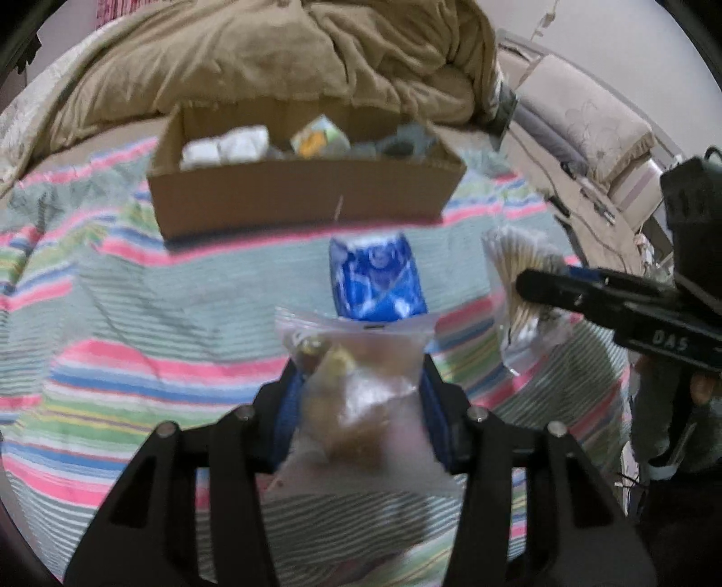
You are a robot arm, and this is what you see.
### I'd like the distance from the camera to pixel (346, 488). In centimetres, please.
roughly 7.3 centimeters

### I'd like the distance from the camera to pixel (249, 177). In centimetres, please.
roughly 15.9 centimeters

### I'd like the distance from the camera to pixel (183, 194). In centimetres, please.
roughly 14.8 centimeters

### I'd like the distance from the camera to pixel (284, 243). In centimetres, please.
roughly 20.2 centimeters

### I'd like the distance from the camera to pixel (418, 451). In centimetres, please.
roughly 7.7 centimeters

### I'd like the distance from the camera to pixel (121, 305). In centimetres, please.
roughly 12.6 centimeters

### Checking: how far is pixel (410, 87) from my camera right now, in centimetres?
roughly 43.0 centimeters

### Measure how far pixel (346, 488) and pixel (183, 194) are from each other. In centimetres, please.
roughly 18.5 centimeters

